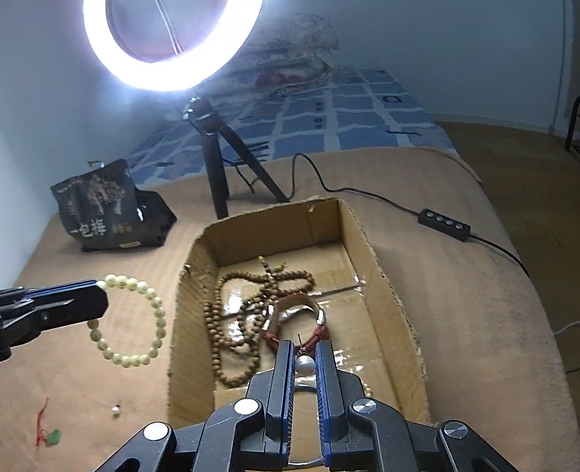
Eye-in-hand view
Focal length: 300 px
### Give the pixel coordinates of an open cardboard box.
(183,318)

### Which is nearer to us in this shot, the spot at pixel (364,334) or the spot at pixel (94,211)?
the spot at pixel (364,334)

